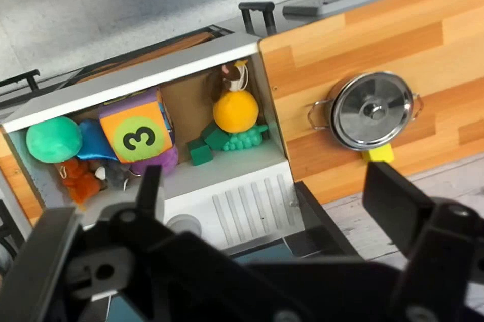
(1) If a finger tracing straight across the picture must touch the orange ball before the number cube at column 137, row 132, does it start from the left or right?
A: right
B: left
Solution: A
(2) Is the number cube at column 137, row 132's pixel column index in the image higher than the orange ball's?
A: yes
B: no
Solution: B
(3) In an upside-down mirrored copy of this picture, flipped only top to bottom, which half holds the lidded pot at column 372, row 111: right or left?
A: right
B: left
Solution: A
